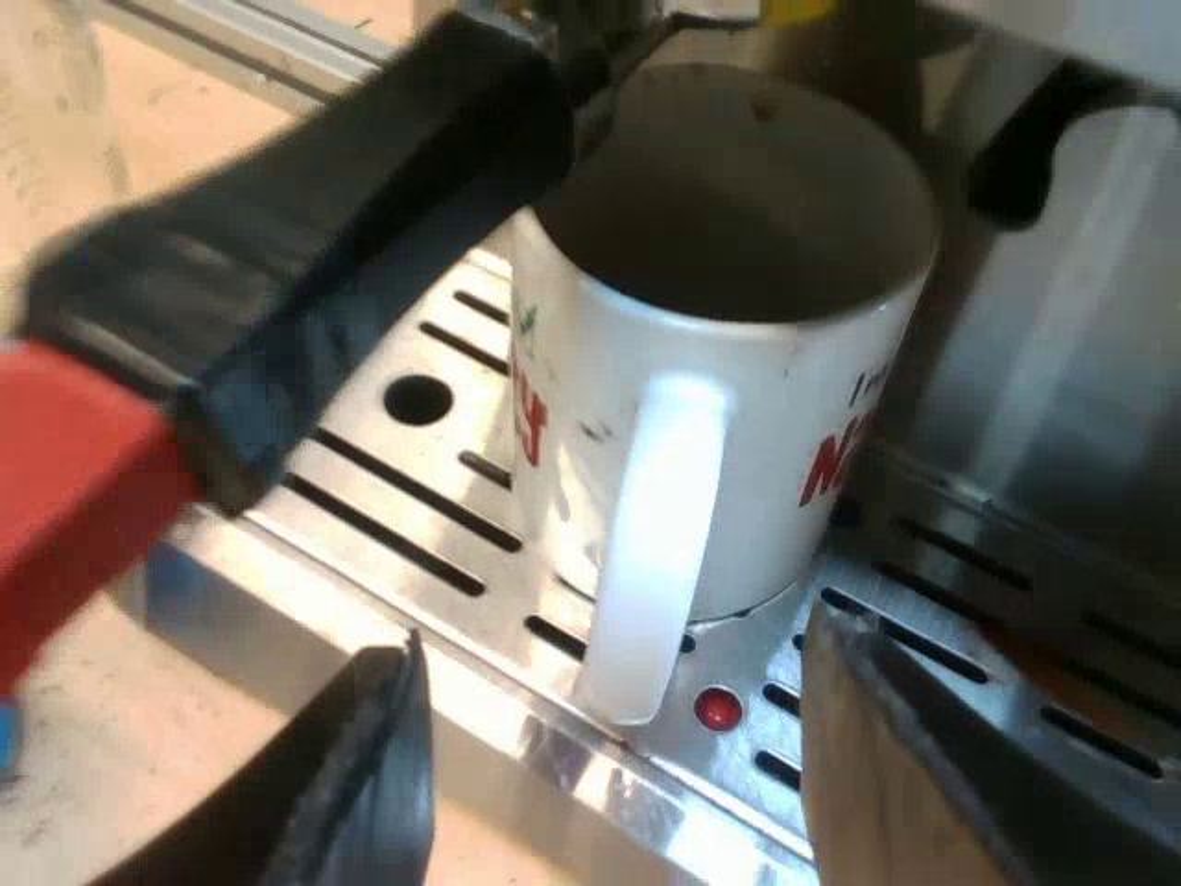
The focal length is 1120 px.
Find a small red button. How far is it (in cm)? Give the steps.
Position in the image: (715, 706)
Edges: (702, 693), (736, 727)
Size in pixels = √((736 - 702)² + (727 - 693)²) = 48 px
Actual size ≈ 1.0 cm
Depth = focal length × actual size / size in pixels = 1120 × 1.0 / 48 = 23.3 cm
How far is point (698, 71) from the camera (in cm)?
24.1
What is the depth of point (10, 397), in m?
0.117
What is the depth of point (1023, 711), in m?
0.257
